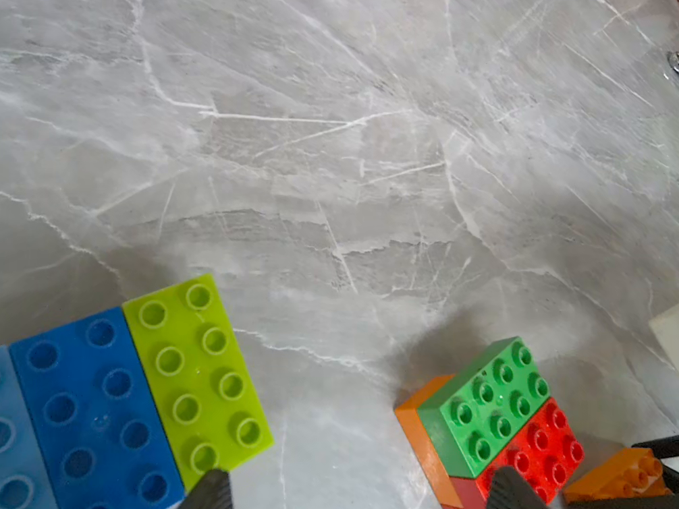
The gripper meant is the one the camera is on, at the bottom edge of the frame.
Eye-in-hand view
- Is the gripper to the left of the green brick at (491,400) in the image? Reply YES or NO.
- YES.
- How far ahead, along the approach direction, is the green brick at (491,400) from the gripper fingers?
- The green brick at (491,400): 0.092 m.
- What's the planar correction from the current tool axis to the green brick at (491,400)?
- Move the gripper 0.060 m right and 0.068 m down.
